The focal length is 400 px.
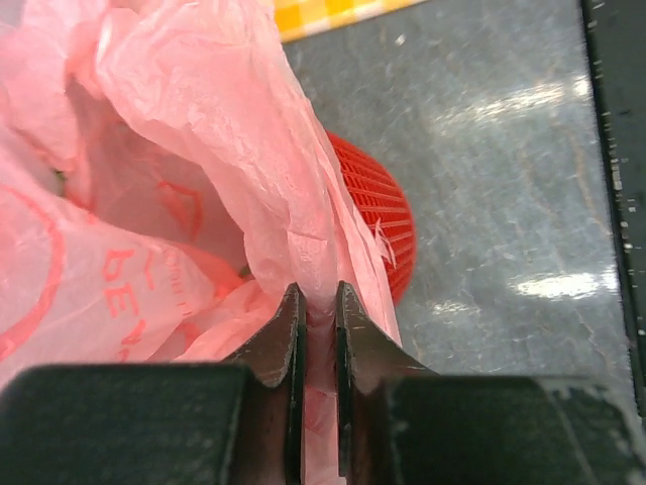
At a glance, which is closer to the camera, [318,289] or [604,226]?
[318,289]

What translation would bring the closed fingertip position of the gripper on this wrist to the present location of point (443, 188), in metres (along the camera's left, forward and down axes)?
(-0.110, 0.223, -0.071)

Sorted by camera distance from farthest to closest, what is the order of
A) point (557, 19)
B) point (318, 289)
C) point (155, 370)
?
1. point (557, 19)
2. point (318, 289)
3. point (155, 370)

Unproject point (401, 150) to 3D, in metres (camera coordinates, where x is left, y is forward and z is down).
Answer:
(-0.069, 0.379, -0.090)

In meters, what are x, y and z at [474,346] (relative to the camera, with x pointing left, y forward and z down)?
(-0.139, 0.375, 0.097)

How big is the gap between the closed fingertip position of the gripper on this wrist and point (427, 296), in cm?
25.4

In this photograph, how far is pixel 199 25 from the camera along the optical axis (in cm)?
15.4

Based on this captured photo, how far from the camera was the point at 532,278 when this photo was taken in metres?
0.358

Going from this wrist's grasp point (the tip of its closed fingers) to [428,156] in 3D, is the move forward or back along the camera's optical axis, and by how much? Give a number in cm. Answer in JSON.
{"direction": "forward", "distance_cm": 22.4}

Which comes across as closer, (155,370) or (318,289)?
(155,370)

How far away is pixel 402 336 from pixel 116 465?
37.9 cm

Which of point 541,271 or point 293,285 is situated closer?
point 293,285

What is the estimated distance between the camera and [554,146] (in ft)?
1.136

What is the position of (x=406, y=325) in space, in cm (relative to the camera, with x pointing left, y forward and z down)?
(-7.6, 38.9, 8.1)

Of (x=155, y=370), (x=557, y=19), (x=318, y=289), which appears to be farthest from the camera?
(x=557, y=19)

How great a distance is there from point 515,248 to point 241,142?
30.1 cm

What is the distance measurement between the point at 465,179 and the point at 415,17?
15.9 cm

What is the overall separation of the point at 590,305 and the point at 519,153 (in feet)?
0.492

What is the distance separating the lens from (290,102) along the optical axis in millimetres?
145

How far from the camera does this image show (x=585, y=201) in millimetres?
343

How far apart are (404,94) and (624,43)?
18.3 centimetres

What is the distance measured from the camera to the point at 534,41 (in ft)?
1.130

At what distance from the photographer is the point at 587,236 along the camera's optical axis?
13.58 inches

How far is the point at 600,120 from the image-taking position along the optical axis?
33.6 centimetres

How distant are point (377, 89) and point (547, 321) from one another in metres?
0.269

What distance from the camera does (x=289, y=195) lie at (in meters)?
0.135

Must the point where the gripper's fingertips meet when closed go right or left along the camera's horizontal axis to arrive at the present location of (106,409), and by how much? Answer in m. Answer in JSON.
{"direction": "left", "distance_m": 0.017}
